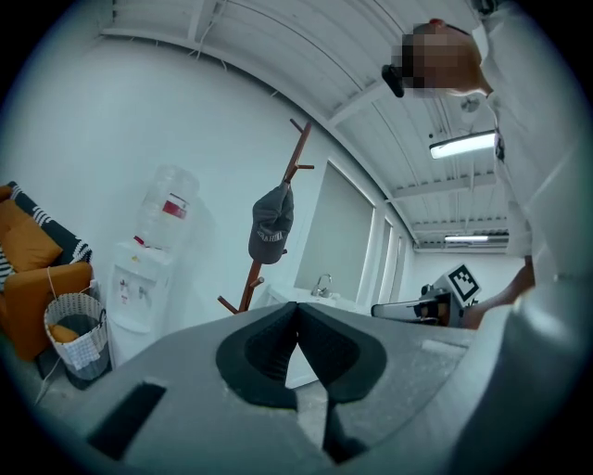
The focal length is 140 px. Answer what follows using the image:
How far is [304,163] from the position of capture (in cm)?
145.5

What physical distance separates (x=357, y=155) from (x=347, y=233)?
46.49 inches

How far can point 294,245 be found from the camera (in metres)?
1.338

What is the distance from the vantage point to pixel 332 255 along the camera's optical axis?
1.855 m

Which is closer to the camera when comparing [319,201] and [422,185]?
[319,201]

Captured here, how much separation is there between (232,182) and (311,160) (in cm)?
96.8

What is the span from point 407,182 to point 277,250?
2.918 m

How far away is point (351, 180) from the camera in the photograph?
217.0 cm

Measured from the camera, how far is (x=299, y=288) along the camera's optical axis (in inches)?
59.33

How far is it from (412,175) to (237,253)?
2929 millimetres

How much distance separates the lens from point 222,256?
979 millimetres

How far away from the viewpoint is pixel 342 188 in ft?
6.754

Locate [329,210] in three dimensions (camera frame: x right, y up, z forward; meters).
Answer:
(0.434, 0.340, 1.846)

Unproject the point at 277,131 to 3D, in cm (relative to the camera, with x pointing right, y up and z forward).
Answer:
(-20.9, 110.6, 128.0)

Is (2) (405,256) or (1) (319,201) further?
(2) (405,256)

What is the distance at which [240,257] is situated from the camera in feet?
3.460

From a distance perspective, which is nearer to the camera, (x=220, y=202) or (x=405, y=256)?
(x=220, y=202)

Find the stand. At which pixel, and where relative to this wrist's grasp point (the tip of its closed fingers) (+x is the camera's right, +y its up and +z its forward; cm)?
(248, 287), offset (-17.1, -12.2, 33.2)
